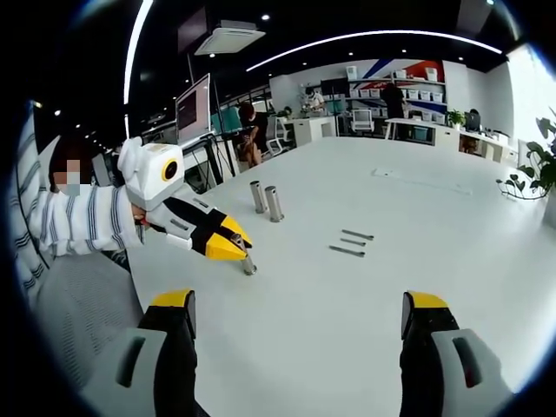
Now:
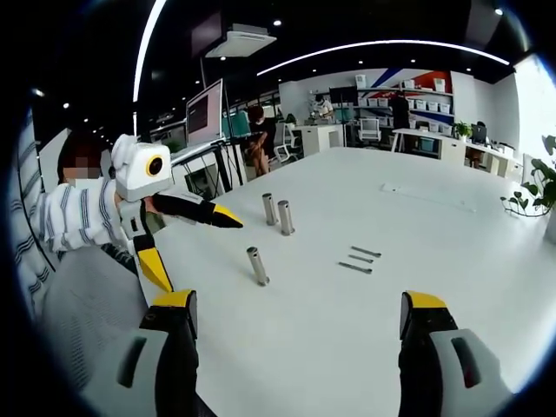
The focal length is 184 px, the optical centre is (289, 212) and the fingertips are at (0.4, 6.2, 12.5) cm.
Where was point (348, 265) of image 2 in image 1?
[339, 248]
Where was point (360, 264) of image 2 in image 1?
[352, 247]
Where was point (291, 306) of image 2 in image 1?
[281, 294]
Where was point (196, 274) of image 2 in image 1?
[186, 267]
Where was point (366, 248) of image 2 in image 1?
[357, 231]
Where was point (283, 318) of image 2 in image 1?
[273, 307]
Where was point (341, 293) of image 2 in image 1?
[333, 278]
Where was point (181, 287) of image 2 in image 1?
[170, 281]
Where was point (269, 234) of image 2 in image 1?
[258, 222]
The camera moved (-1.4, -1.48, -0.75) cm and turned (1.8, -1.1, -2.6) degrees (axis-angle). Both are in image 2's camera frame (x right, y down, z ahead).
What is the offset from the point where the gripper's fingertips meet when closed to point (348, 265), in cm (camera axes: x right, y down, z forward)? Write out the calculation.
Match in image 1: (339, 248)
Lens distortion: small
Without the rotation = (339, 248) rotated by (-1.8, 1.1, 2.6) degrees = (341, 257)
Disparity in y = 257 − 265 = -8 px, too small to triangulate
Depth ≈ 25.5 cm
Right of the camera ≈ 8.7 cm
Down from the camera ≈ 7.8 cm
From the fingertips = (right, down, depth) − fingertips = (8.7, 7.8, 25.5) − (0.4, 6.2, 12.5) = (8.3, 1.6, 13.0) cm
Between the fingers? no
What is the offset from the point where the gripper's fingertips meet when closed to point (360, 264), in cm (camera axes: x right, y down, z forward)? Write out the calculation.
Match in image 1: (352, 247)
Lens distortion: small
Without the rotation = (352, 247) rotated by (-1.8, 1.1, 2.6) degrees = (355, 256)
Disparity in y = 256 − 264 = -8 px, too small to triangulate
Depth ≈ 25.3 cm
Right of the camera ≈ 10.5 cm
Down from the camera ≈ 7.7 cm
From the fingertips = (right, down, depth) − fingertips = (10.5, 7.7, 25.3) − (0.4, 6.2, 12.5) = (10.1, 1.5, 12.8) cm
Between the fingers? no
